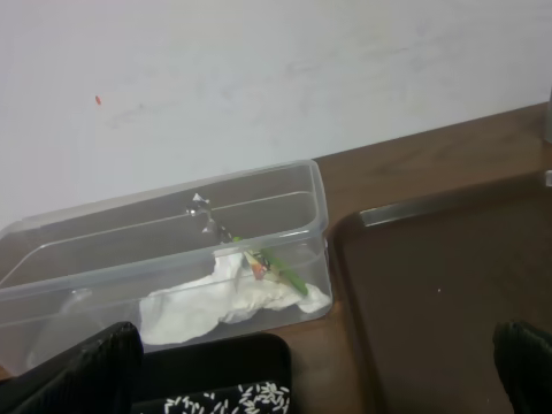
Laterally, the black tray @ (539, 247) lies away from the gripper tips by 206 millimetres to the right.
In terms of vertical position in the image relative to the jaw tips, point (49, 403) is further down.
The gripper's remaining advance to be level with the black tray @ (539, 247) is 225 millimetres.
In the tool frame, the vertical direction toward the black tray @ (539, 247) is down.
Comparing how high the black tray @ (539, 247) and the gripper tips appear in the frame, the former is higher.
